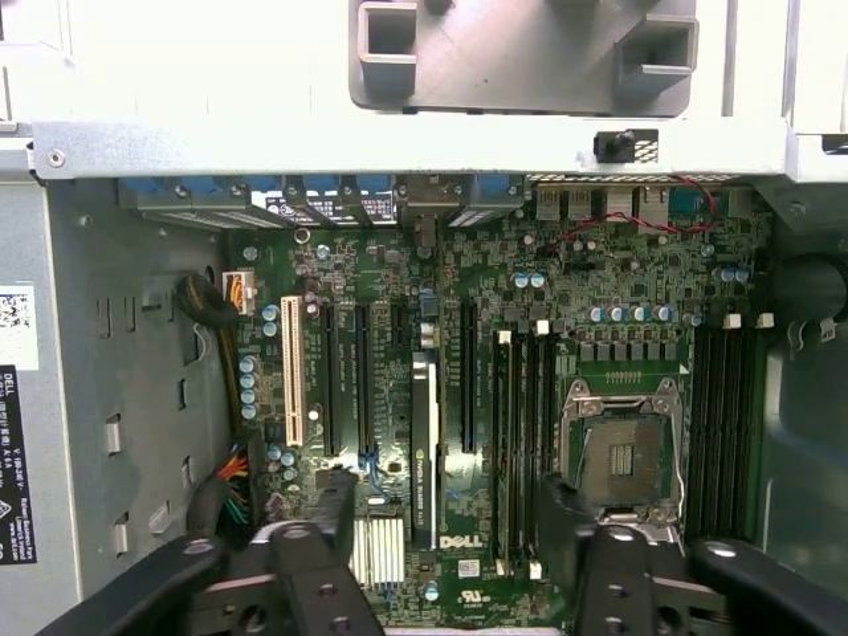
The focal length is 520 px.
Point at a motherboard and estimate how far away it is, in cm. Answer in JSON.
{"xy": [501, 354], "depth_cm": 30.0}
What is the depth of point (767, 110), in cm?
32.5
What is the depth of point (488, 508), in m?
0.322
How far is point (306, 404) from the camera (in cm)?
30.8
